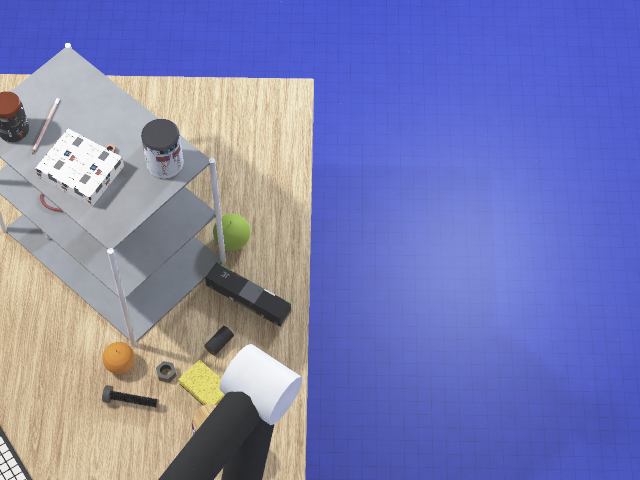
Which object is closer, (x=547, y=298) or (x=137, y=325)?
(x=137, y=325)

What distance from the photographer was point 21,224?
3305 mm

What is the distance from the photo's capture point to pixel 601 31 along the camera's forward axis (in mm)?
4357

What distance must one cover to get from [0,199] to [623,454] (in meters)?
1.681

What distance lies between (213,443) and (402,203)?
67.30 inches

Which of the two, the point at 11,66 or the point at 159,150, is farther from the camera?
the point at 11,66

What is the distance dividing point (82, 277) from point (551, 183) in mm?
1482

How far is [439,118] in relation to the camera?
4.200m

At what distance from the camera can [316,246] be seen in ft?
13.090

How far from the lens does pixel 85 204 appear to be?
284.6cm

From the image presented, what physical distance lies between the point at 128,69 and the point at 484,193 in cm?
111.4

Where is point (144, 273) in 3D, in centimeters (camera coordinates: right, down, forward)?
(-36.5, 7.0, 300.8)

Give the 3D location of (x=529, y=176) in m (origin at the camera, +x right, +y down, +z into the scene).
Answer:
(0.594, -0.180, 4.104)

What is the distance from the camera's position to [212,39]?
4.335 meters

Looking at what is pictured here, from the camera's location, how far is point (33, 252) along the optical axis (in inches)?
128.71

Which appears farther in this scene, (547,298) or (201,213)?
(547,298)

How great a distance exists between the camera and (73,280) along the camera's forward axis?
323.5cm
